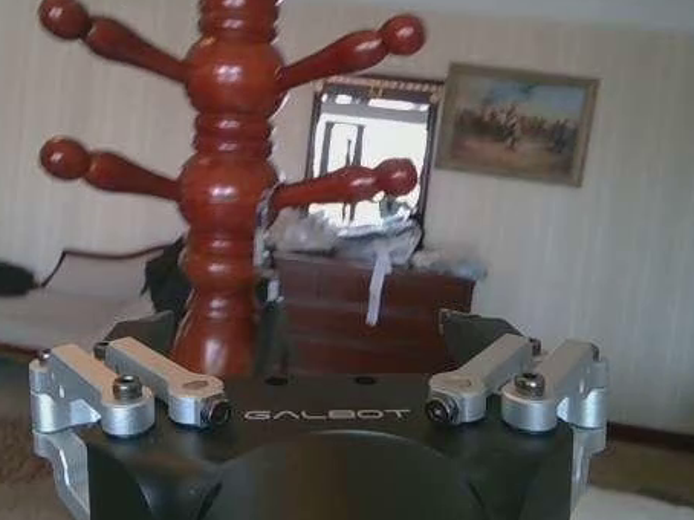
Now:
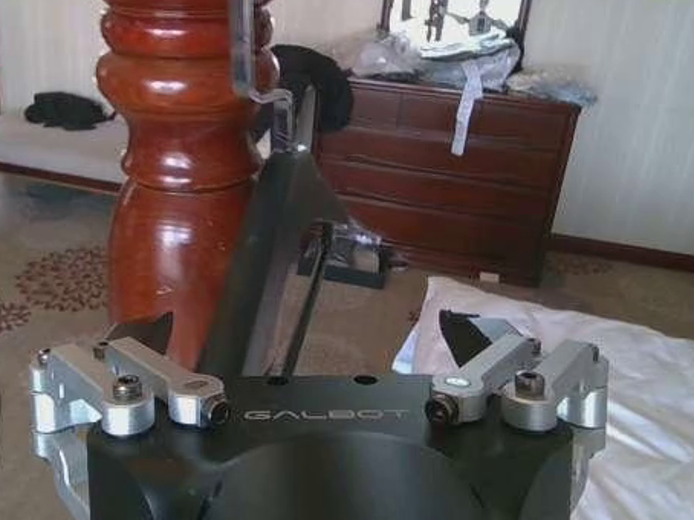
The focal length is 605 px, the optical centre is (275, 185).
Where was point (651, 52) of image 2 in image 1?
[528, 235]
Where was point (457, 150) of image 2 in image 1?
[371, 320]
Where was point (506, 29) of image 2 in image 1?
[409, 213]
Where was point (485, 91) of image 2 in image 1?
[393, 266]
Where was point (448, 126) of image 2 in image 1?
[362, 297]
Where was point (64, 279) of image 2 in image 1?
out of view
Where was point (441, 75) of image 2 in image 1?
[354, 252]
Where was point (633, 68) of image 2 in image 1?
[515, 247]
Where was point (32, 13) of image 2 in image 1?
out of view
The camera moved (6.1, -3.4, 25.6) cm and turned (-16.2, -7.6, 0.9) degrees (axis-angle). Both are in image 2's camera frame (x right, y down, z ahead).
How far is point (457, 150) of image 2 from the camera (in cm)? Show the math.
In image 1: (371, 320)
Lens distortion: small
Corrected for the turn = (371, 320) rotated by (16.2, 7.6, -0.9) degrees = (454, 146)
Parallax in y = 146 - 150 = -4 px, too small to triangulate
Estimated depth ≈ 276.4 cm
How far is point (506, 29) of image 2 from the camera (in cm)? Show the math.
In image 1: (409, 213)
Lens distortion: small
Corrected for the turn = (409, 213) rotated by (16.2, 7.6, -0.9) degrees = (501, 34)
Parallax in x = 501 - 506 = -5 px, too small to triangulate
Estimated depth ≈ 299.0 cm
